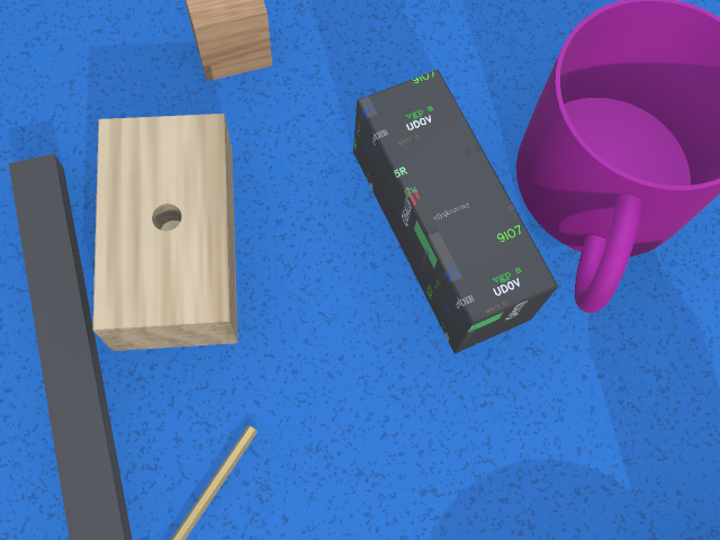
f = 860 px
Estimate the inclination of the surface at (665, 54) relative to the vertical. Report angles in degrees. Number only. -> 1
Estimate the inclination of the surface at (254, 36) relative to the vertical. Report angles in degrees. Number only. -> 0
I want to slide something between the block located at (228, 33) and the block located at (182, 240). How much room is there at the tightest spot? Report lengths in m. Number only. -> 0.038
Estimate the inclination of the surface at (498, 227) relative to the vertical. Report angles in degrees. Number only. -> 90
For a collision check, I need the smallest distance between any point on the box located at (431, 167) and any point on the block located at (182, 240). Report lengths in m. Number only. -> 0.057
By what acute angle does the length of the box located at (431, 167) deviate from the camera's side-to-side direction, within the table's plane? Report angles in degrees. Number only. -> 65
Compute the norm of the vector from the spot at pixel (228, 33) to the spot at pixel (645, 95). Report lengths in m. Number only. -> 0.198
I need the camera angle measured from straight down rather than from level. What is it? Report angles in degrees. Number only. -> 20
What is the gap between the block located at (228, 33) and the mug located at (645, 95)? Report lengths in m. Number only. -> 0.126
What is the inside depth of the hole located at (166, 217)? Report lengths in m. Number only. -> 0.018
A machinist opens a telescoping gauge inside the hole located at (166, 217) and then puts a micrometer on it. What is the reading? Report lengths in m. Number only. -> 0.012
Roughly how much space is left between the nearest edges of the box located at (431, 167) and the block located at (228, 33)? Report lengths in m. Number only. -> 0.061
